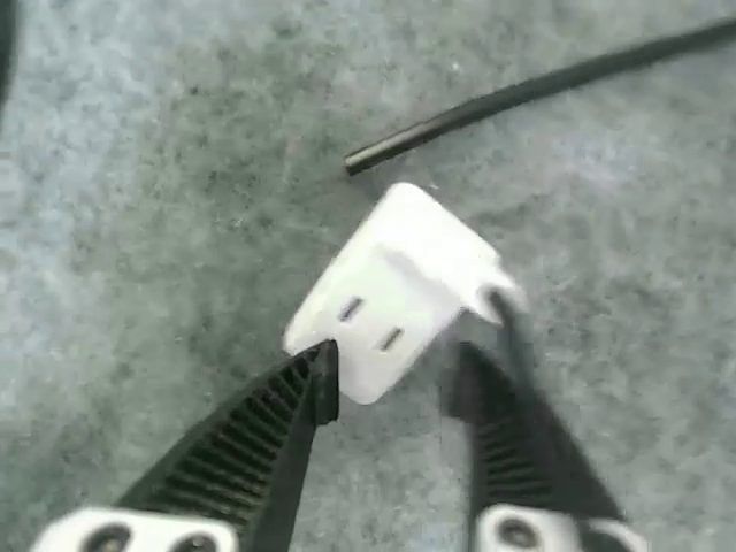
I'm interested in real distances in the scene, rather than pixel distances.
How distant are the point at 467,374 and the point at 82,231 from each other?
0.360 feet

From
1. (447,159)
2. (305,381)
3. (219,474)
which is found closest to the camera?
(219,474)

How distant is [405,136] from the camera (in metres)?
0.132

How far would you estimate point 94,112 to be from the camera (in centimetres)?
13.9

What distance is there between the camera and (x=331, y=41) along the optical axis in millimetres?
134

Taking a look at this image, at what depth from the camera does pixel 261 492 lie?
81mm

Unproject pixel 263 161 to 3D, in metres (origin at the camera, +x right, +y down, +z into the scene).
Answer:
(-0.031, -0.030, 0.138)

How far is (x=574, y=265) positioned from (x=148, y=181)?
0.378 feet

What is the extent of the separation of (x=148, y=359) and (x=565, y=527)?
11.6 centimetres

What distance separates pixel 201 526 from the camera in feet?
0.233

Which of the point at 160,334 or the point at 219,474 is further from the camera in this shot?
the point at 160,334

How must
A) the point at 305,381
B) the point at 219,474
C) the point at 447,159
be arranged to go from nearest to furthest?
the point at 219,474
the point at 305,381
the point at 447,159

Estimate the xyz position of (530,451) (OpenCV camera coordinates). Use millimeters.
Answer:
(27, 31, 91)

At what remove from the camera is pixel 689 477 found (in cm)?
14.0

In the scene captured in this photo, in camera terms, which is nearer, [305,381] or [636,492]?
[305,381]

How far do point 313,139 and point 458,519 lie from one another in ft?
0.364

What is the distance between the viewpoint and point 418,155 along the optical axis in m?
0.135

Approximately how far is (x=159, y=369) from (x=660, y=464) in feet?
0.456

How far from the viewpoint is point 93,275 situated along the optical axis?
14.3cm

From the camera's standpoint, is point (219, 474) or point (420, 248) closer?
point (219, 474)

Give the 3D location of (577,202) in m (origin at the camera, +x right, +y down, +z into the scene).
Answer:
(0.051, -0.019, 0.134)

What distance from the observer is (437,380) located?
0.462 ft

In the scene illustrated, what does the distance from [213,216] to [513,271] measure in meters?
0.082
